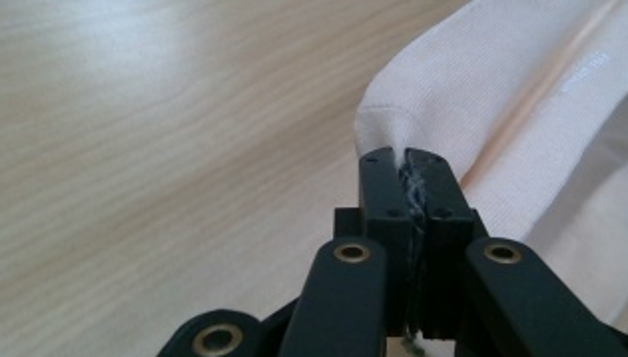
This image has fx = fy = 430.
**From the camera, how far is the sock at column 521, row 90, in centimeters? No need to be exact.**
14

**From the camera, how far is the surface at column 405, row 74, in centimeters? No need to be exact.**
12

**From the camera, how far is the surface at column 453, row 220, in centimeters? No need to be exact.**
8

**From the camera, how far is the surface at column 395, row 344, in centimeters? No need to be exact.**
15

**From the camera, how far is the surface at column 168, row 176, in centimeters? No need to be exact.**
18

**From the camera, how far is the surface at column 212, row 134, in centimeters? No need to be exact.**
20

